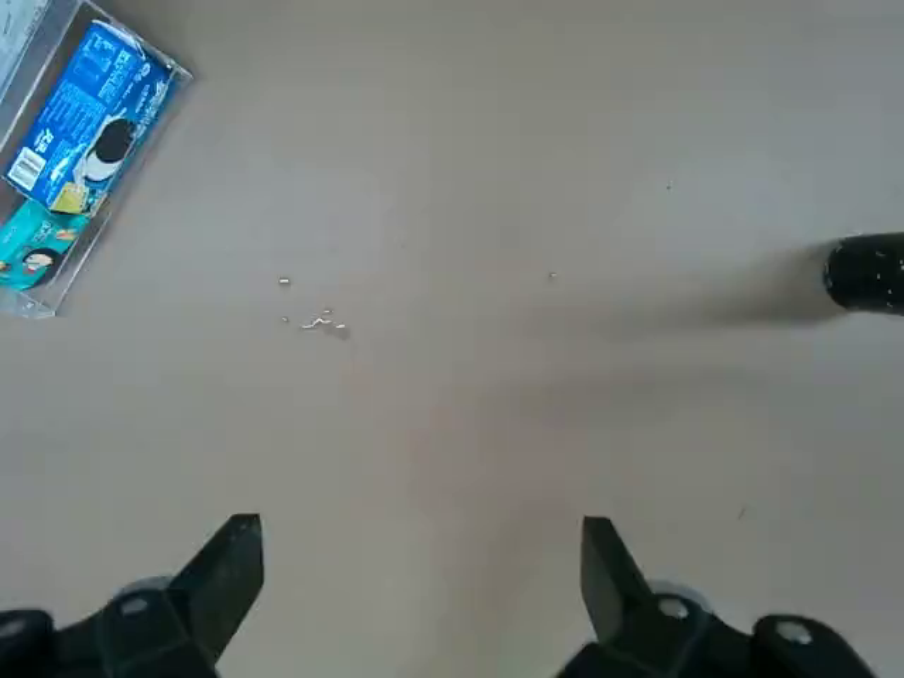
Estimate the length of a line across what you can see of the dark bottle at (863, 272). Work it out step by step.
Physical size ≈ 7.9 cm
Edges: (863, 236), (863, 310)
Size in the image = 310 − 236 = 74 px
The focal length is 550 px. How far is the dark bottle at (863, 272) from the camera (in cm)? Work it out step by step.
Distance = focal length × physical size / size in the image = 550 × 7.9 / 74 = 58.7 cm
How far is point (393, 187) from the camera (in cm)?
59.8
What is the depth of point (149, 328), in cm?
61.4
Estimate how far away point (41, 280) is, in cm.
58.2
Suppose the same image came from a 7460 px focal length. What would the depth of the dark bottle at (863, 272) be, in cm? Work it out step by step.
Distance = focal length × physical size / size in the image = 7460 × 7.9 / 74 = 796.4 cm
